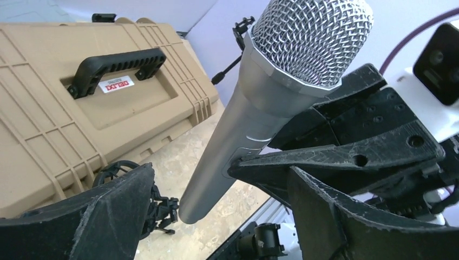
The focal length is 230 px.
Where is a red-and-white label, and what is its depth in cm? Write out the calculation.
Position in the image: (112, 85)
Endpoints: (100, 88), (132, 81)
Apparent size = √((132 - 100)² + (88 - 81)²) = 33 px
Actual size ≈ 5.3 cm
Depth = focal length × actual size / apparent size = 230 × 5.3 / 33 = 36.9 cm
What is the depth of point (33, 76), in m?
0.266
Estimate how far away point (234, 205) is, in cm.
71.2
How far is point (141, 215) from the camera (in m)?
0.124
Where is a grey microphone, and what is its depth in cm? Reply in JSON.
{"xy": [305, 39], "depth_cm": 8.6}
